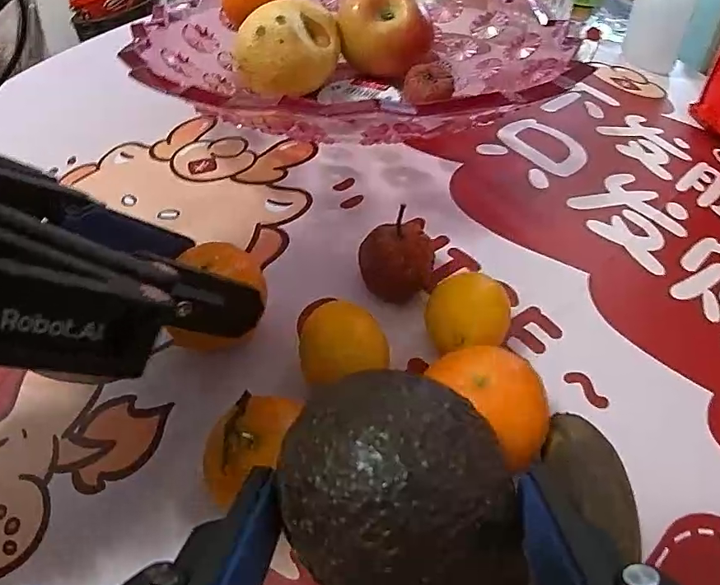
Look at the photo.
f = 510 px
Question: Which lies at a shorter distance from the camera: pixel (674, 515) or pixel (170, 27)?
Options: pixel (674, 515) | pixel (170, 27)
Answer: pixel (674, 515)

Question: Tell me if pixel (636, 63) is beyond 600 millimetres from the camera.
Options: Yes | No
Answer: No

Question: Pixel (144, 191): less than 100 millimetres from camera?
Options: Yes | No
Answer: No

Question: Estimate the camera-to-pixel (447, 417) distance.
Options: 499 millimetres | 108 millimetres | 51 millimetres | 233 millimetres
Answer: 108 millimetres

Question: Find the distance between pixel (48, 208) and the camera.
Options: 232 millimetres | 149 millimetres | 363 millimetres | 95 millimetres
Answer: 149 millimetres

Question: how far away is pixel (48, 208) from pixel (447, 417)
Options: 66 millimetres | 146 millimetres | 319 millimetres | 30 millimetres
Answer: 146 millimetres

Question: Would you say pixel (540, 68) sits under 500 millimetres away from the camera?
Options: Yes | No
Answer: Yes

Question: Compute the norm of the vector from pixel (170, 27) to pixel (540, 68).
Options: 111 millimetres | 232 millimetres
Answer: 232 millimetres

